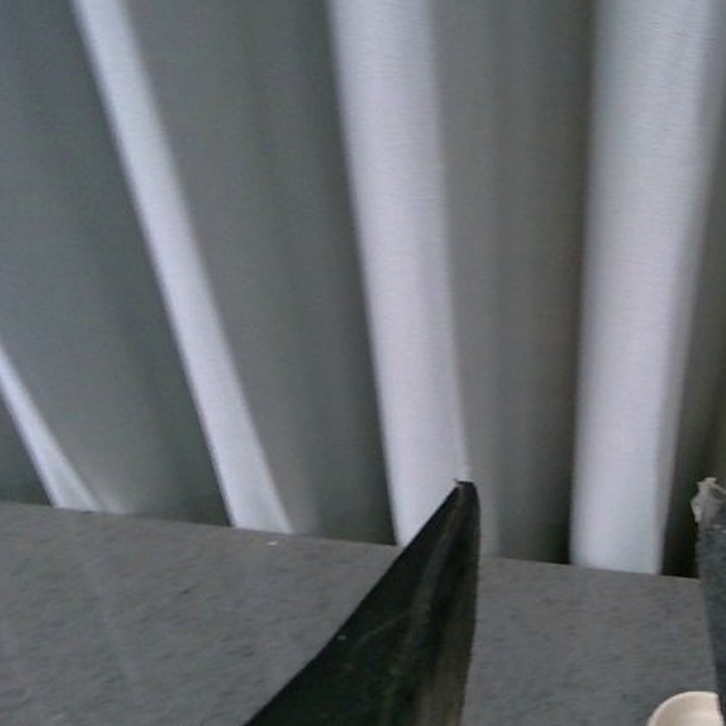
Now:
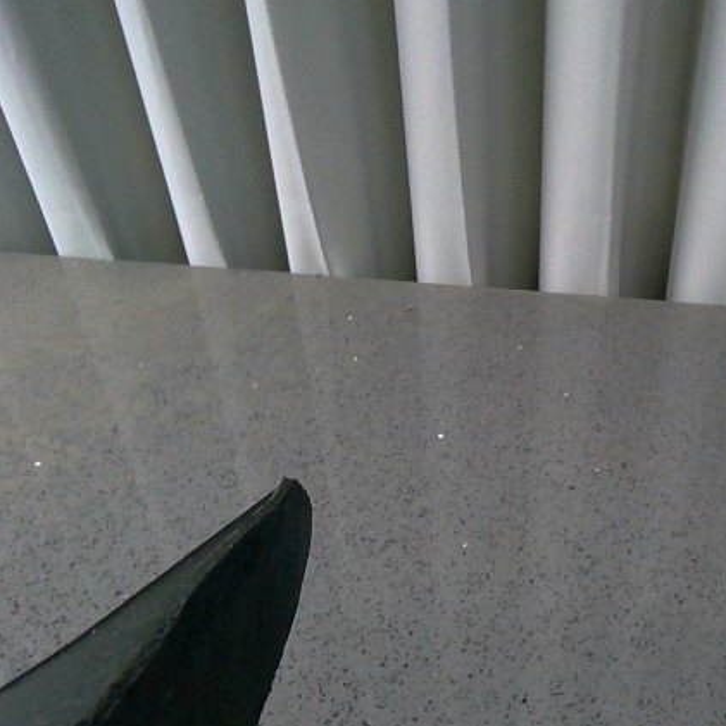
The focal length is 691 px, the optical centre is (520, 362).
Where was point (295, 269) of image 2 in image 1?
[58, 503]
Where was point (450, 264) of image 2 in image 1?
[261, 507]
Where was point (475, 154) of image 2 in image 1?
[267, 379]
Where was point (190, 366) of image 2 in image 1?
out of view
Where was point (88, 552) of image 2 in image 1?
out of view
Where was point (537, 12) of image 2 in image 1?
[339, 188]
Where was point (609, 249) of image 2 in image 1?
hidden
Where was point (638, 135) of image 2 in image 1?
[502, 356]
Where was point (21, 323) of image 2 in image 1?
out of view
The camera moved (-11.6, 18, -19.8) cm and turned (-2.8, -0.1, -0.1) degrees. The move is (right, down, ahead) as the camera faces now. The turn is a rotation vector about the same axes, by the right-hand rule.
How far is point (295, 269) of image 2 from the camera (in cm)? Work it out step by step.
In image 1: (58, 503)
Lens distortion: small
Without the rotation = (58, 503) rotated by (2.8, 0.1, 0.1) degrees = (64, 467)
Shift in x = 64 - 295 = -231 px
Pixels from centre = 64 - 520 = -456 px
Depth = (focal length × move right - pixels from centre × move ahead) / shift = (691 × (-11.6) - (-456) × (-19.8)) / (-231) = (-8015.6 - 9028.8) / (-231) = -17044.4 / (-231) = 73.8 cm
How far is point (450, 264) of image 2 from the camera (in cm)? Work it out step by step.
In image 1: (261, 507)
Lens distortion: small
Without the rotation = (261, 507) rotated by (2.8, 0.1, 0.1) degrees = (264, 472)
Shift in y = 472 - 264 = 208 px
Pixels from centre = 472 - 362 = 110 px
Depth = (focal length × move down - pixels from centre × move ahead) / shift = (691 × 18 - 110 × (-19.8)) / 208 = (12438 - (-2178)) / 208 = 14616 / 208 = 70.3 cm
